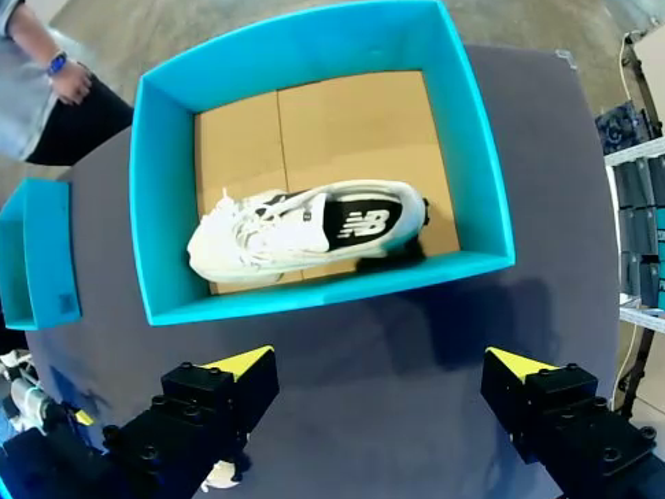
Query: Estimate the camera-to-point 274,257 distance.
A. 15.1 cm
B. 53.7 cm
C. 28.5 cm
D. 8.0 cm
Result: C
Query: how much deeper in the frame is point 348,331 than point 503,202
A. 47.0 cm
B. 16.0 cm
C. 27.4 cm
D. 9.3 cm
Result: B
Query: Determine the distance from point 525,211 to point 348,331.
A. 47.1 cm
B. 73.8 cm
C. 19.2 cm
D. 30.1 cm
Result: D
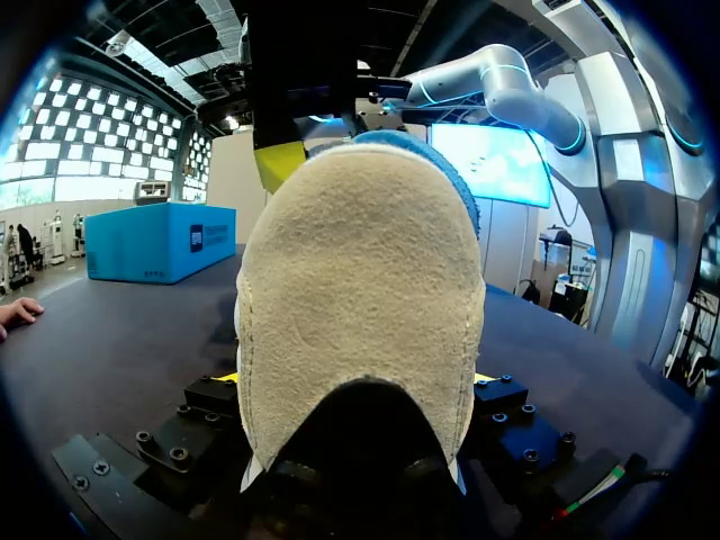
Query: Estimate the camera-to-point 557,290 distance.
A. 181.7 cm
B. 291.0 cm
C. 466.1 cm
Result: A
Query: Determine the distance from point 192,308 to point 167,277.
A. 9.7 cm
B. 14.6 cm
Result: B
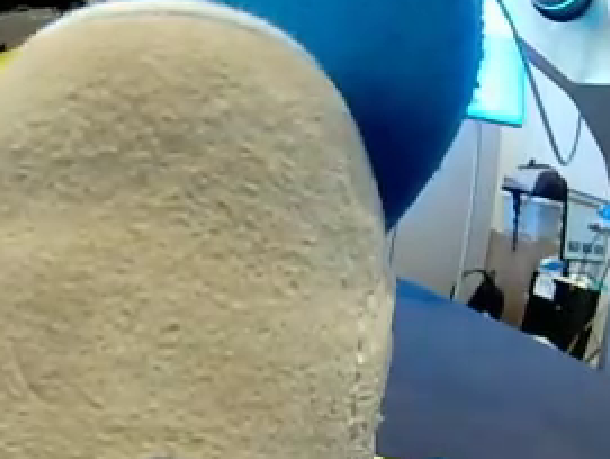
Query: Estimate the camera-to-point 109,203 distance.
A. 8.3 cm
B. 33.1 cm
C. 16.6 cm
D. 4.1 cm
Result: D
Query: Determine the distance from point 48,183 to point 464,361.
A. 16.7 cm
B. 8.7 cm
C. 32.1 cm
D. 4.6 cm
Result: C
